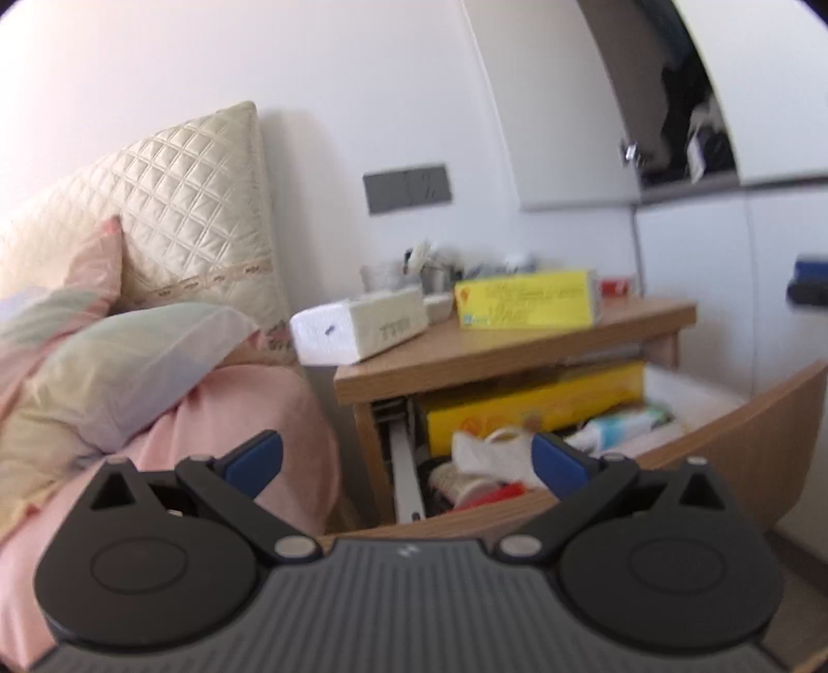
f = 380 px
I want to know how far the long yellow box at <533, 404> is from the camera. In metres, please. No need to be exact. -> I'd estimate 0.37 m.
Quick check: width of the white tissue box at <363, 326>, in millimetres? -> I'd say 55 mm.
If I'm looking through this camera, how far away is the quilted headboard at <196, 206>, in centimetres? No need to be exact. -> Somewhere near 54 cm.
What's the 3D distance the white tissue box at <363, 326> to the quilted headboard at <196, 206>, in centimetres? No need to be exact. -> I'd say 43 cm.
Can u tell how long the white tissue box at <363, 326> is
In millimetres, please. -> Around 155 mm long.
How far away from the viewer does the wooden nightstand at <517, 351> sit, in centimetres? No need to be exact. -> It's roughly 33 cm from the lens.
